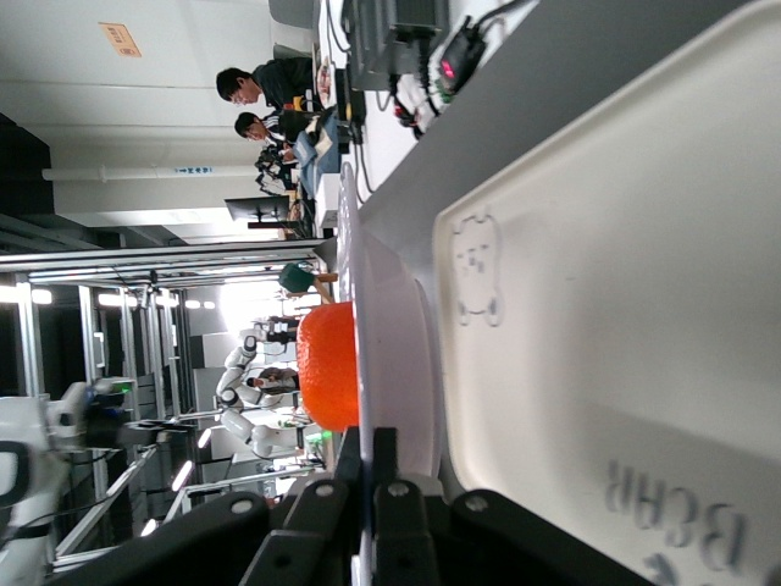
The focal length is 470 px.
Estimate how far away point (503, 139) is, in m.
0.35
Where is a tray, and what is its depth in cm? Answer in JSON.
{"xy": [635, 281], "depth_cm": 22.2}
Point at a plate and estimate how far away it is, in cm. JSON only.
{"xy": [391, 354], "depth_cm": 16.9}
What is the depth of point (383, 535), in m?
0.10
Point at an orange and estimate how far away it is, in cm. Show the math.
Position in the image: (327, 366)
Endpoints: (322, 305), (332, 430)
Apparent size = sqrt((332 - 322)^2 + (430 - 305)^2) = 125 px
True size: about 6.0 cm
Depth = focal length * true size / apparent size = 470 * 6.0 / 125 = 22.6 cm
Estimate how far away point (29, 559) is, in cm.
82.2
